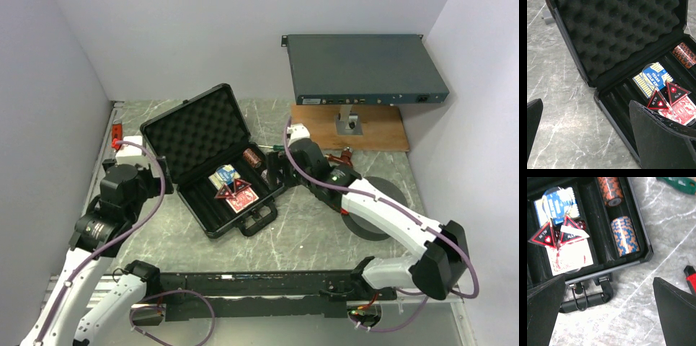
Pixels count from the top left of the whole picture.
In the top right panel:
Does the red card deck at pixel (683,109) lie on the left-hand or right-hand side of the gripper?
I'm going with right.
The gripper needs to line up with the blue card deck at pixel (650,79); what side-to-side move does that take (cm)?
Something like 15.7 centimeters right.
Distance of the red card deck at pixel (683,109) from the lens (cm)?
It's 37.2 centimeters away.
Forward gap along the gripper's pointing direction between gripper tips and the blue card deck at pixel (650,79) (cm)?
18.0 centimeters from the fingertips.
